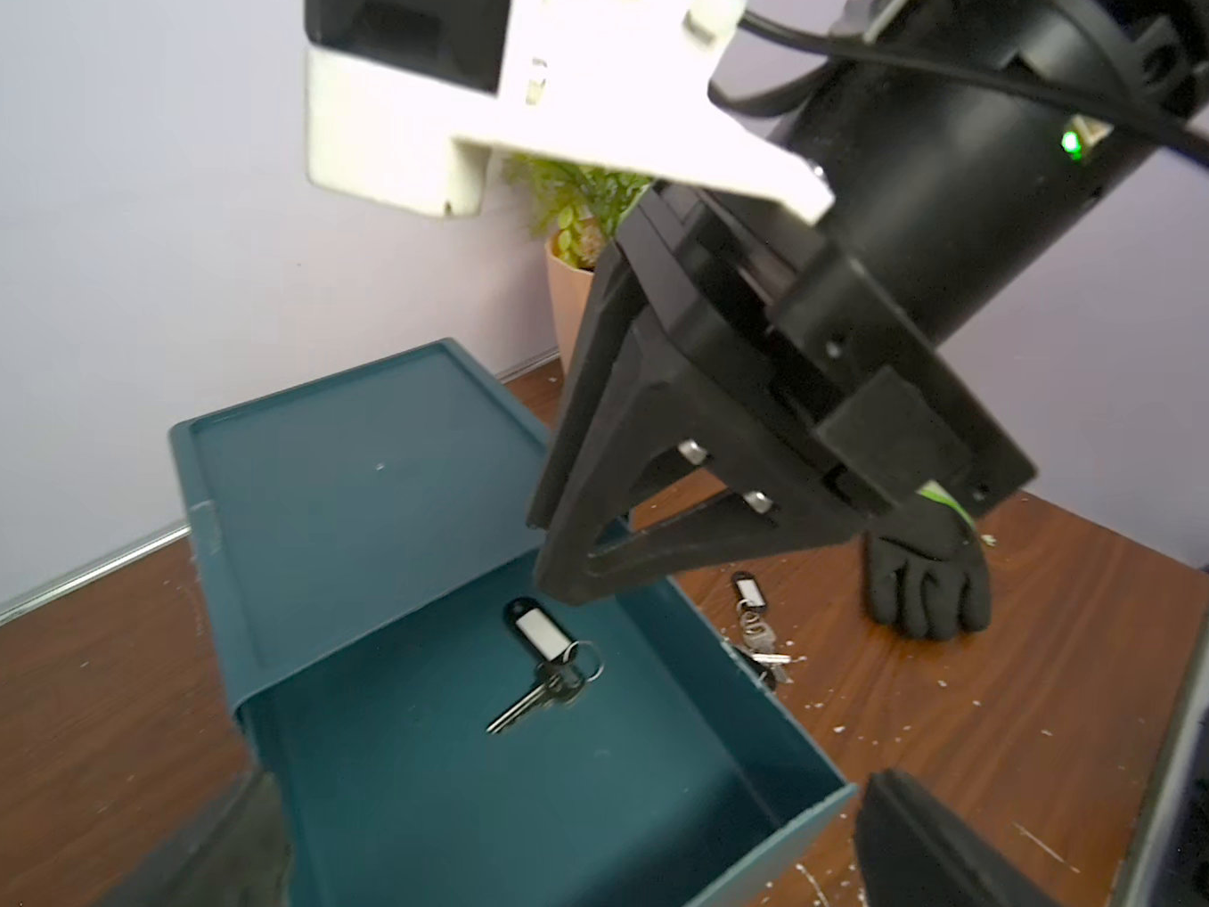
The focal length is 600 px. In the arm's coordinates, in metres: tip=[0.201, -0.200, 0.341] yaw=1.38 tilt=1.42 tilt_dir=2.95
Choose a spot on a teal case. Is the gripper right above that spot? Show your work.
Teal case: pixel (650, 796)
Spot straight below the gripper: below the image
Gap right in the image ~ 0.036 m
Gap up in the image ~ 0.085 m
Image right, in the arm's axes = (cos(yaw), sin(yaw)) = (cos(1.38), sin(1.38)) = (0.190, 0.982)
Image up, in the arm's axes = (-sin(yaw), cos(yaw)) = (-0.982, 0.190)
Move = gap right * image right + gap up * image up = 0.036 * (0.190, 0.982) + 0.085 * (-0.982, 0.190) = (-0.077, 0.052) m
Goal = tip + move = (0.201, -0.200) + (-0.077, 0.052) = (0.124, -0.148) m
Distance to move = sqrt((-0.077)**2 + 0.052**2) = 0.093 m
Lined up (within 0.02 m)? 0.093 >= 0.02, so no
